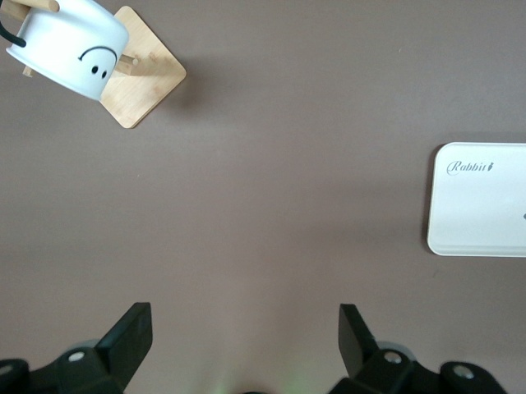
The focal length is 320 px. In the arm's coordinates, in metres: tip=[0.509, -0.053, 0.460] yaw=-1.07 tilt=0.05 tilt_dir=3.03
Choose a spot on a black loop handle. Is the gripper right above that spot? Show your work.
Black loop handle: pixel (19, 41)
Spot straight below the gripper: (266, 202)
Offset right in the image ≈ -0.224 m
Offset up in the image ≈ 0.200 m
Image right, in the arm's axes = (cos(yaw), sin(yaw)) = (cos(-1.07), sin(-1.07)) = (0.480, -0.877)
Image up, in the arm's axes = (-sin(yaw), cos(yaw)) = (0.877, 0.480)
Move = offset right * image right + offset up * image up = -0.224 * (0.480, -0.877) + 0.200 * (0.877, 0.480) = (0.068, 0.292) m
New position = tip + move = (0.509, -0.053) + (0.068, 0.292) = (0.577, 0.239) m
Distance to move = sqrt(0.068^2 + 0.292^2) = 0.300 m
Lined up (within 0.02 m)? 0.300 >= 0.02, so no
